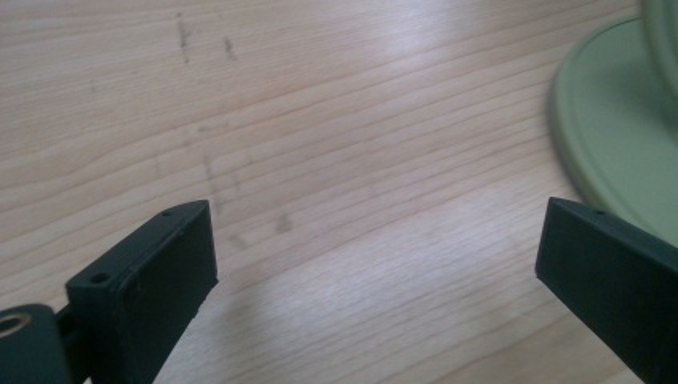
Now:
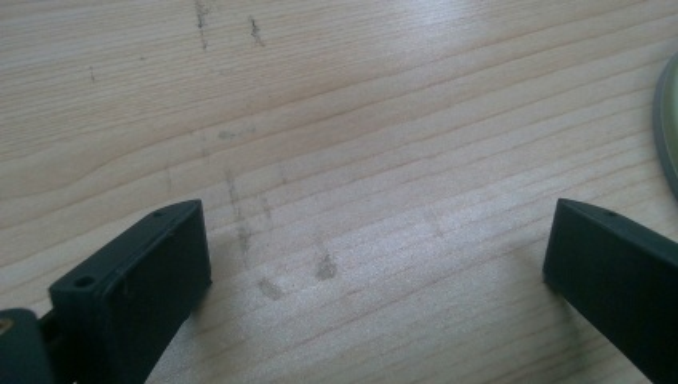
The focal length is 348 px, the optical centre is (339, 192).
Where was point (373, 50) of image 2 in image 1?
[325, 60]
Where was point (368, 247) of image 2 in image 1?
[317, 208]
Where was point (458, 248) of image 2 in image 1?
[389, 206]
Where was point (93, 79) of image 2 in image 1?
[94, 89]
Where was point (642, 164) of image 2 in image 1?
[537, 138]
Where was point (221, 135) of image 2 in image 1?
[200, 129]
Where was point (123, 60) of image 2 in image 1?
[119, 74]
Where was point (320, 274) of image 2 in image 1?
[278, 229]
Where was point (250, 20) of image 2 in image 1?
[224, 39]
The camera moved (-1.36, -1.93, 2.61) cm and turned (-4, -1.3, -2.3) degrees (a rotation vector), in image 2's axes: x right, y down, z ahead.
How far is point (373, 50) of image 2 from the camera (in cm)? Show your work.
Match in image 1: (325, 60)
Lens distortion: small
With the camera's turn undone = (325, 60) rotated by (4, 1.3, 2.3) degrees = (339, 31)
Shift in x = 339 - 373 = -34 px
Pixels from centre = 339 - 339 = 0 px
Depth = (focal length * move right - pixels from centre * move ahead) / shift = (348 * (-1.36) - 0 * 2.61) / (-34) = (-473.28 - 0) / (-34) = -473.28 / (-34) = 13.9 cm
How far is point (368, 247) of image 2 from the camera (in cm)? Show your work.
Match in image 1: (317, 208)
Lens distortion: small
With the camera's turn undone = (317, 208) rotated by (4, 1.3, 2.3) degrees = (325, 183)
Shift in y = 183 - 247 = -64 px
Pixels from centre = 183 - 192 = -9 px
Depth = (focal length * move down - pixels from centre * move ahead) / shift = (348 * (-1.93) - (-9) * 2.61) / (-64) = (-671.64 - (-23.49)) / (-64) = -648.15 / (-64) = 10.1 cm
